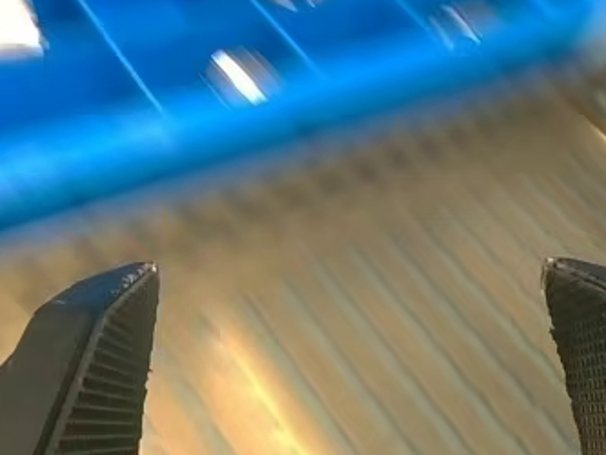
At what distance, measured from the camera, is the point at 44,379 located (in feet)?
0.23

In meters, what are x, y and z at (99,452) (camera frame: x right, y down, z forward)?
(-0.021, 0.023, 0.073)

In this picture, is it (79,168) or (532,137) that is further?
(532,137)

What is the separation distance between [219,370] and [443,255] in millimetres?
95

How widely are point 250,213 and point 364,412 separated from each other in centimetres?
7.6

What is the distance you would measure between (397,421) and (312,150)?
102 millimetres

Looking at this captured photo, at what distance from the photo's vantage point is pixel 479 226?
10.94 inches

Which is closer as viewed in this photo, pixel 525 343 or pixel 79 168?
pixel 79 168

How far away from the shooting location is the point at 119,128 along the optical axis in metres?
0.22

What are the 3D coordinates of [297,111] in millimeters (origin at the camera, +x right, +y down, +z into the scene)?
(-2, -42, 257)

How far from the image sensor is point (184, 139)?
232 millimetres

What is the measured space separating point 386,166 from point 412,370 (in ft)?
0.26

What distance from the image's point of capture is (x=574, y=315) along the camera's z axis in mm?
98

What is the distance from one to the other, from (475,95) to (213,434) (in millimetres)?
182

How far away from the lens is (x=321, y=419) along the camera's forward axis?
8.88 inches

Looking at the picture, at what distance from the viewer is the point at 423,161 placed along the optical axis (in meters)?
0.28

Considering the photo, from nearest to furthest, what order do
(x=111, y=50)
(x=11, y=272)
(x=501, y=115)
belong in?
(x=11, y=272), (x=111, y=50), (x=501, y=115)

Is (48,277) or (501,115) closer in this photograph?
(48,277)

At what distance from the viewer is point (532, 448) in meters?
0.23

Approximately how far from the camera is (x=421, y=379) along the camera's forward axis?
24.0 cm

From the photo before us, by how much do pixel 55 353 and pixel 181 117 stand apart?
0.17m

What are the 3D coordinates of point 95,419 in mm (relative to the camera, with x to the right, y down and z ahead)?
(-21, 19, 72)

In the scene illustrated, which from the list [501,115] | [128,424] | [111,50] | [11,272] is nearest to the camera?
[128,424]
